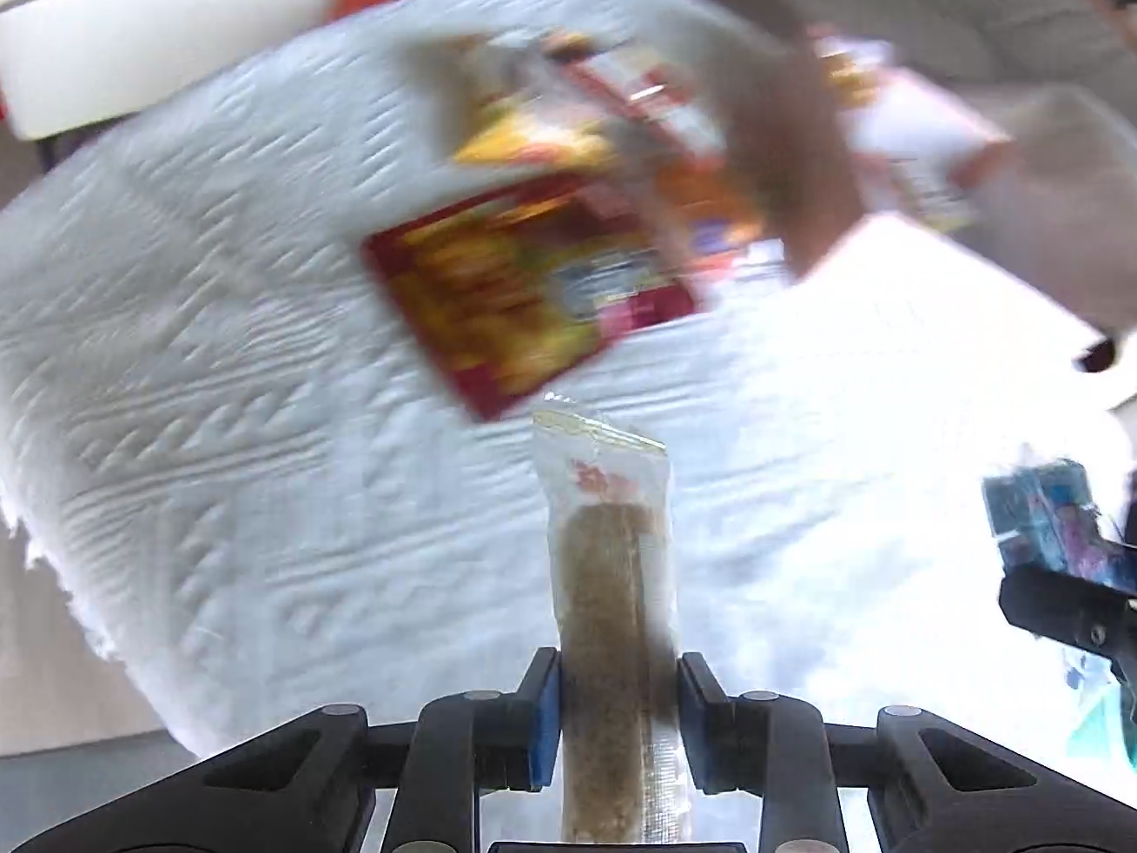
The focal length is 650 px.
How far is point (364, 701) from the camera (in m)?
0.199
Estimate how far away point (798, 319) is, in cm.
32.1
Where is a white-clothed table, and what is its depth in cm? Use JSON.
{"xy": [205, 354], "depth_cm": 21.0}
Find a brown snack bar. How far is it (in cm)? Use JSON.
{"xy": [612, 597], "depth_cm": 13.4}
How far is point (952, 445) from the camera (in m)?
0.337
